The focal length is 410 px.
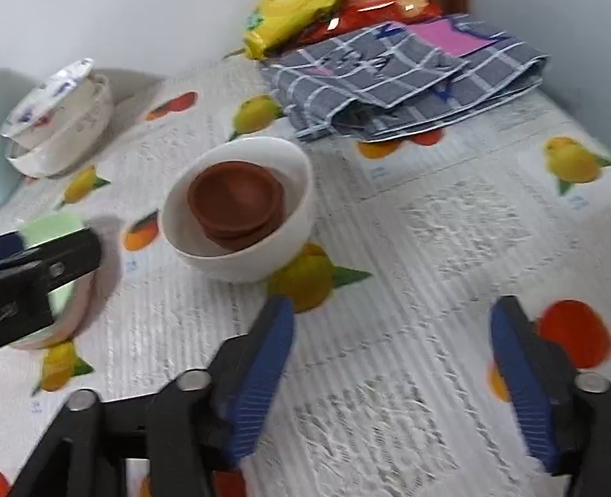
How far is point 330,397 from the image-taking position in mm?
240

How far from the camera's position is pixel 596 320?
0.206 m

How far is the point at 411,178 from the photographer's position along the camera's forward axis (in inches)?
12.89

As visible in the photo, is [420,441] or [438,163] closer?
[420,441]

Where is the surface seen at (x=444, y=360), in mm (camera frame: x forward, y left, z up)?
(233, -83, -71)

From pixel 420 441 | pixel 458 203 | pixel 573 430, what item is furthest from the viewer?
pixel 458 203

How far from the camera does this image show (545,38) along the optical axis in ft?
1.439

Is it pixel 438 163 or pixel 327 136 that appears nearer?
pixel 438 163

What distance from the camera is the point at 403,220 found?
30.5 centimetres

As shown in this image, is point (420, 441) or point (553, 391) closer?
point (553, 391)

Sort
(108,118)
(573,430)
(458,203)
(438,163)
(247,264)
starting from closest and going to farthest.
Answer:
(573,430)
(247,264)
(458,203)
(438,163)
(108,118)

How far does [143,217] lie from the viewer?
15.43 inches

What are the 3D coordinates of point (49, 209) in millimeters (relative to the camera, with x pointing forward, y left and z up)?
(459, 345, 38)

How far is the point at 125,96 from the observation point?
0.624 m

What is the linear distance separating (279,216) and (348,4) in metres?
0.359

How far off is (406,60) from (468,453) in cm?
38.2

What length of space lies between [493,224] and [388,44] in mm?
255

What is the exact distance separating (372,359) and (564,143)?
0.250m

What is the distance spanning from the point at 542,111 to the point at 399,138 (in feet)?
0.494

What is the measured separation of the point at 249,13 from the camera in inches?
22.93

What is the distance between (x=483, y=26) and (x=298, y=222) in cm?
34.3

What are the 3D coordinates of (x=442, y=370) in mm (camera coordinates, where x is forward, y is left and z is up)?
(229, -80, -76)

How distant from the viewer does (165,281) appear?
336 mm
